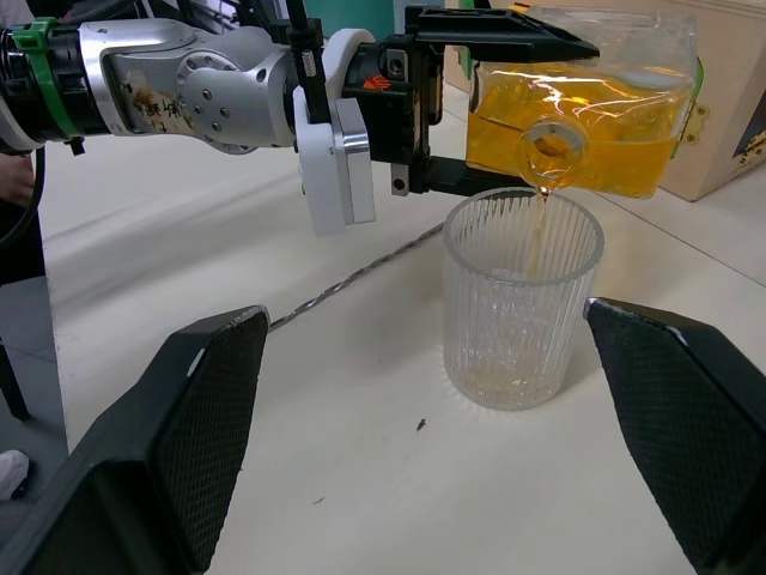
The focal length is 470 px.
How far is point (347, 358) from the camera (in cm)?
27.3
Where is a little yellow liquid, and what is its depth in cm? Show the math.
Pixel: (628, 122)
Edges: (470, 115), (677, 136)
Span in the image = √((677 - 470)² + (136 - 115)²) = 208 px
Physical span ≈ 8.7 cm
Depth = focal length × physical span / span in the image = 470 × 8.7 / 208 = 19.7 cm
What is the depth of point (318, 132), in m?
0.178
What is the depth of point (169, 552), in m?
0.063
